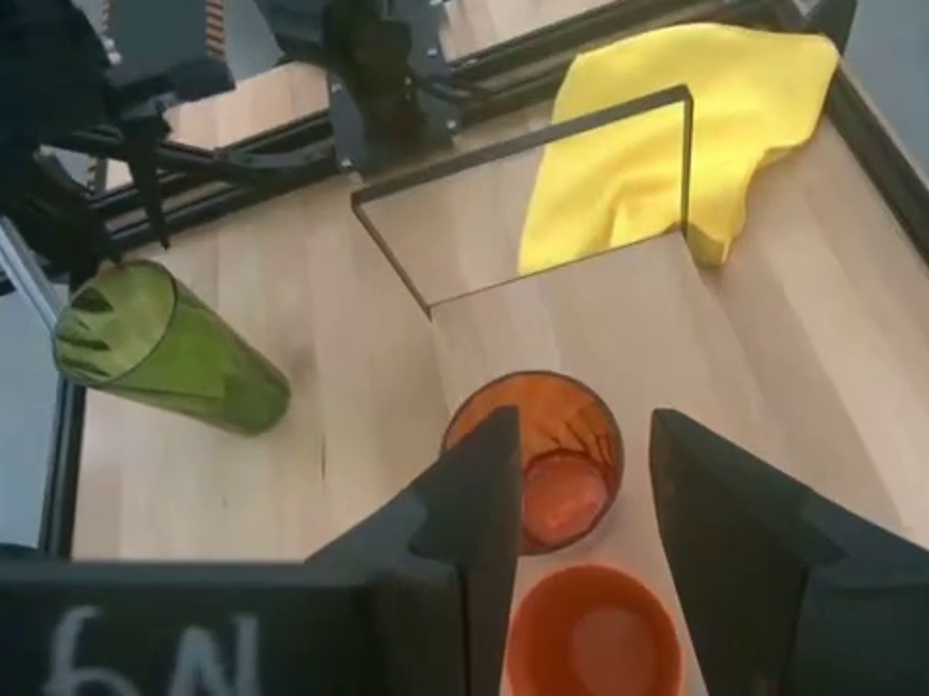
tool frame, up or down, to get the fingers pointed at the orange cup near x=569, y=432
It's down in the gripper's frame.
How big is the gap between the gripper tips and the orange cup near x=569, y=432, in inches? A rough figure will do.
It's 11 inches.
